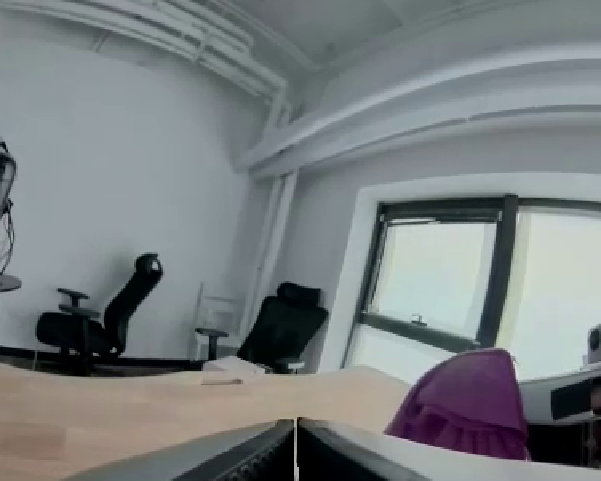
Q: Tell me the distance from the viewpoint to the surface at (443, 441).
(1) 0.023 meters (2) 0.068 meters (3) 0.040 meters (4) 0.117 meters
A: (4)
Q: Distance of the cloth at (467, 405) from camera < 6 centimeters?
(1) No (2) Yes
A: (1)
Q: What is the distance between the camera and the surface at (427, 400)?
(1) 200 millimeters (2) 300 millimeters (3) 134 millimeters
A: (3)
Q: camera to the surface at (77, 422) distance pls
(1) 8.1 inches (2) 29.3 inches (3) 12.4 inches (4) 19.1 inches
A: (1)
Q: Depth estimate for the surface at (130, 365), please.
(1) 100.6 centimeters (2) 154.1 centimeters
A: (2)
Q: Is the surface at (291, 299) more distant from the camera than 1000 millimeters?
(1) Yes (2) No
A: (1)
